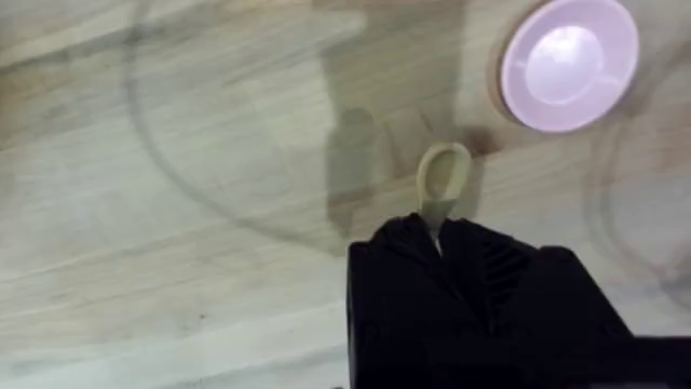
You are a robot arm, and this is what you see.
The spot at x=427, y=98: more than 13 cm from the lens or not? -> yes
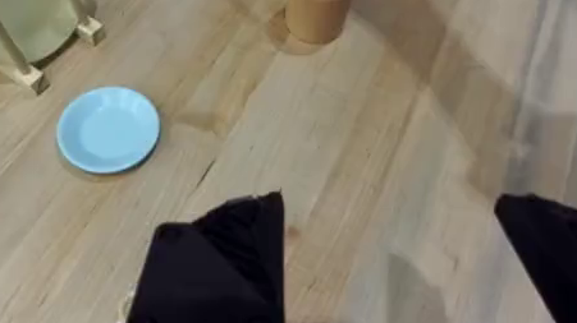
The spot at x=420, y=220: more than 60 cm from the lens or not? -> no
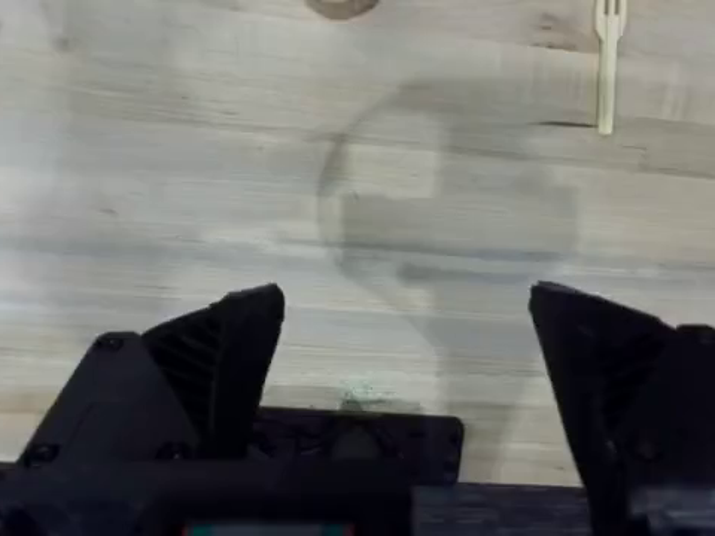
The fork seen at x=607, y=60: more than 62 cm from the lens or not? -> no
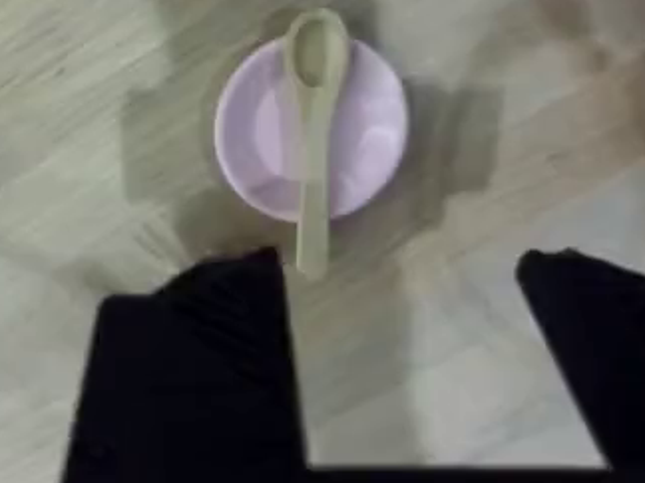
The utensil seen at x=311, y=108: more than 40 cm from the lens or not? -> no
